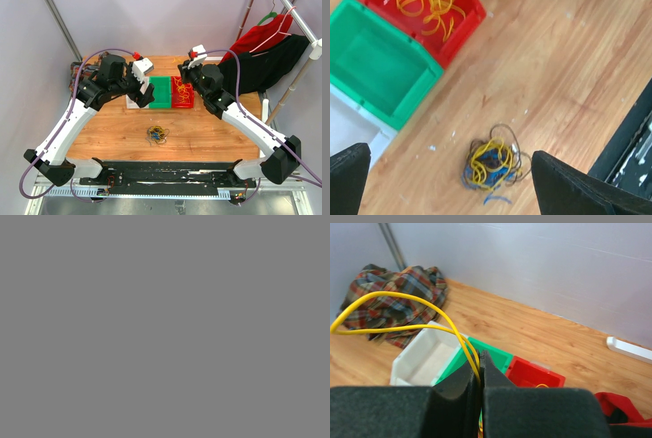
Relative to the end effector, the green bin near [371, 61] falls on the left.
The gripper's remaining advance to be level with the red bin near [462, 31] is 312 millimeters.
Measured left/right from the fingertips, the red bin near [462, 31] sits 13 millimeters right.
